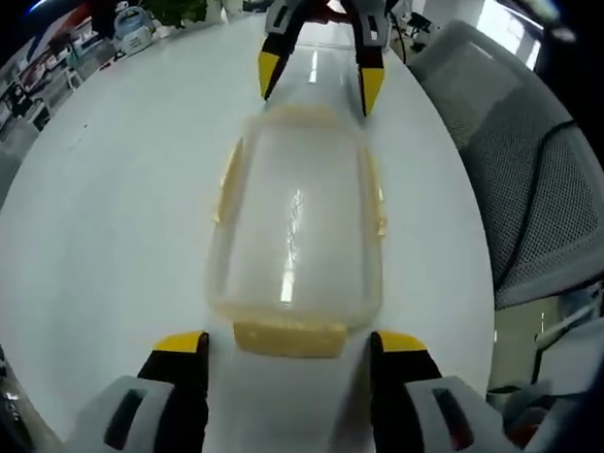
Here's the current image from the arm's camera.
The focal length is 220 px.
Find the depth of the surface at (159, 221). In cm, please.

It's about 14.9 centimetres away.

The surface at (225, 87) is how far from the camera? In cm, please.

Roughly 23.1 centimetres from the viewpoint.

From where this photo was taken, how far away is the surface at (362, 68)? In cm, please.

Around 15.2 centimetres.

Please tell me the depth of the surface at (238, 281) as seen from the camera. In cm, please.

Looks like 13.3 centimetres.

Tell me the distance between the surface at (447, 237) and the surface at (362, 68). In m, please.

Estimated: 0.163 metres.

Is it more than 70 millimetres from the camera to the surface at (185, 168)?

Yes

